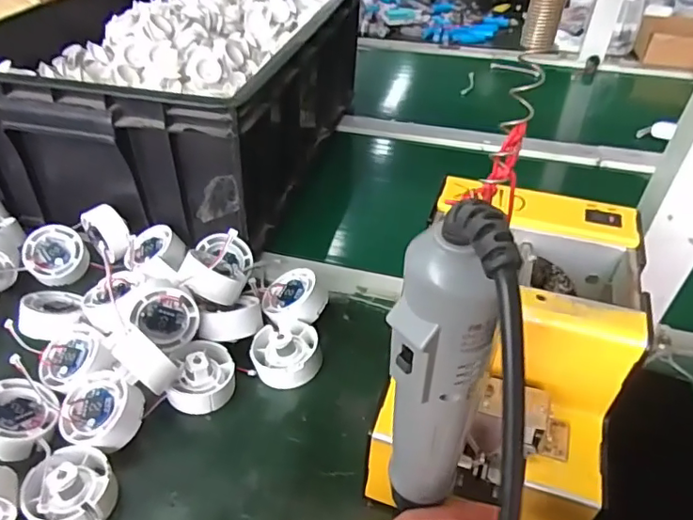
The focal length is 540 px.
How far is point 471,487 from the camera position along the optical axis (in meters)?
0.302

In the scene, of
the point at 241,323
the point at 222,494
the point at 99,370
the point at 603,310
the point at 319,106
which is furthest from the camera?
the point at 319,106

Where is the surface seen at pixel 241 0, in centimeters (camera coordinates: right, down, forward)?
(-14.2, -34.5, 73.8)

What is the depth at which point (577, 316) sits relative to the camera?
29.0 cm

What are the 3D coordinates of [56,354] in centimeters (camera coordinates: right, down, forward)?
(-22.8, 7.4, 40.9)

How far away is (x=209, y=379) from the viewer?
15.98 inches

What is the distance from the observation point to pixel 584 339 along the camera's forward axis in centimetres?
28.9

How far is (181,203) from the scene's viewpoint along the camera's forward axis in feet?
1.660

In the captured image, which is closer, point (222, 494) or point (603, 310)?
point (603, 310)

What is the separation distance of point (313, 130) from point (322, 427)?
437 mm

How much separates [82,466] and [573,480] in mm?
302

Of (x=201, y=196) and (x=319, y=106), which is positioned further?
(x=319, y=106)

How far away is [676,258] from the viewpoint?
0.406m

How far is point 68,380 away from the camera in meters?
0.387

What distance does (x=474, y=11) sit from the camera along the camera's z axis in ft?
3.954

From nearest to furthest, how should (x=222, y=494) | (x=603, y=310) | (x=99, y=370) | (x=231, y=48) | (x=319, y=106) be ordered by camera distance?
(x=603, y=310), (x=222, y=494), (x=99, y=370), (x=231, y=48), (x=319, y=106)

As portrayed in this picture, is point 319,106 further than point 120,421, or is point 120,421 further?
point 319,106

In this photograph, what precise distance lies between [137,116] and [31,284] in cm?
19.4

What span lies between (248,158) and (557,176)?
81.3 centimetres

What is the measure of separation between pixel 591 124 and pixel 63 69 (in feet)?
3.032

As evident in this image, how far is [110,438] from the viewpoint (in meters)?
0.354

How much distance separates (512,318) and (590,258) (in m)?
0.253

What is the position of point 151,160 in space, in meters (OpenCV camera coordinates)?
(-0.176, -0.090, 0.486)
